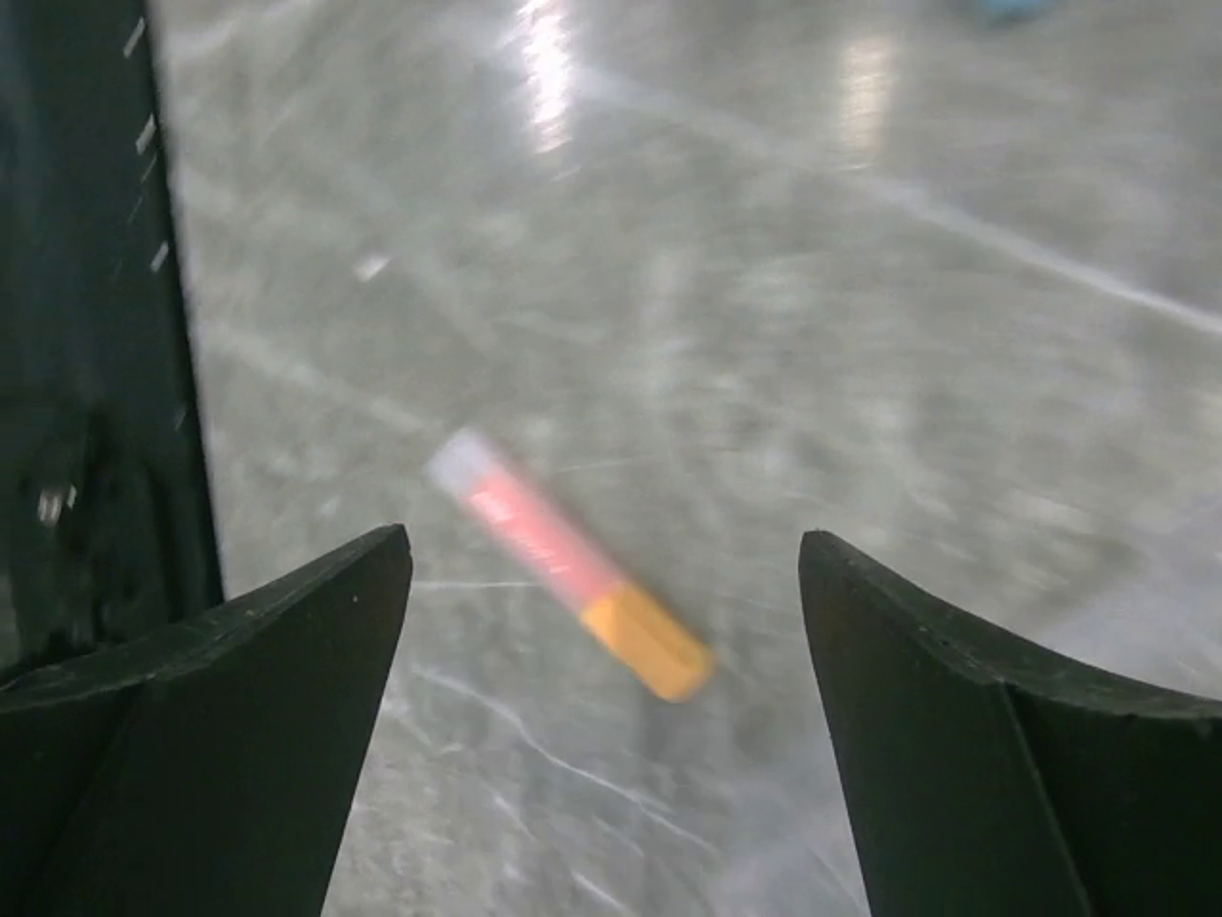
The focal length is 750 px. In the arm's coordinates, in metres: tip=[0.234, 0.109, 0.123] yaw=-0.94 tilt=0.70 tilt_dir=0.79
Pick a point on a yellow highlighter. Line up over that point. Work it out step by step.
Yellow highlighter: at (608, 602)
Going straight down, the gripper lands at: (657, 449)
Gap right in the picture ≈ -0.016 m
Gap up in the picture ≈ -0.050 m
Picture right, in the arm's axes = (cos(yaw), sin(yaw)) = (cos(-0.94), sin(-0.94)) = (0.590, -0.808)
Picture up, in the arm's axes = (-sin(yaw), cos(yaw)) = (0.808, 0.590)
Move = gap right × picture right + gap up × picture up = -0.016 × (0.590, -0.808) + (-0.050) × (0.808, 0.590) = (-0.050, -0.017) m
Goal = tip + move = (0.234, 0.109) + (-0.050, -0.017) = (0.184, 0.092) m
Length of the move = √((-0.050)² + (-0.017)²) = 0.053 m
Already lined up (within 0.02 m)? 0.053 ≥ 0.02, so no
